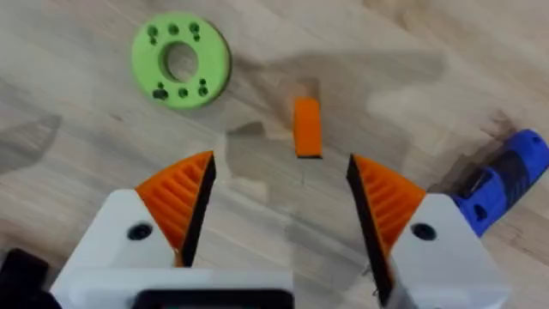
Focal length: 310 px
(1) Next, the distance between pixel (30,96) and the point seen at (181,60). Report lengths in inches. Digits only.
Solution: 6.3
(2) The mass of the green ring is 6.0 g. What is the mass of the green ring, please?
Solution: 6.0 g
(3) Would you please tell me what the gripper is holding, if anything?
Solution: The gripper isn't holding anything; its fingers are open.
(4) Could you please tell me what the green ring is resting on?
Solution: The green ring is on a light wooden surface.
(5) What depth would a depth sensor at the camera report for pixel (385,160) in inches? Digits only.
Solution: 13.1
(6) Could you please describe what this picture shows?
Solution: An open gripper with orange ribbed fingers is above a light wooden surface with a small orange block, a green ring with holes in it, and a blue object at the right edge.
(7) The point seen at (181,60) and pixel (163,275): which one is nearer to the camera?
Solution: pixel (163,275)
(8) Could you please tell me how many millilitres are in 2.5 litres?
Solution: 2500 millilitres
